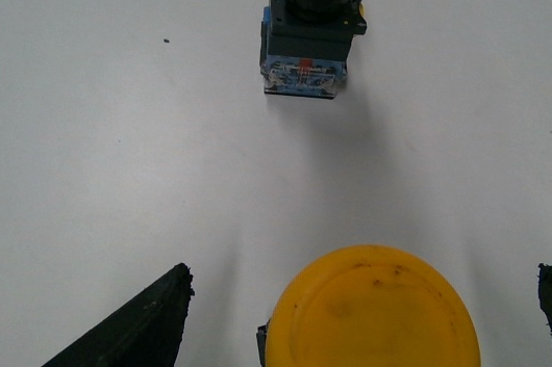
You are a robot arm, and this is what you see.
If the robot collected items in top-down order as shown in the photo, which of the red button at pixel (315, 18) or the yellow button at pixel (374, 339) would be collected later?
Answer:
The yellow button
A curtain is raised over the photo from its bottom edge. Which of the red button at pixel (315, 18) or the yellow button at pixel (374, 339) gets covered first?
Answer:
The yellow button
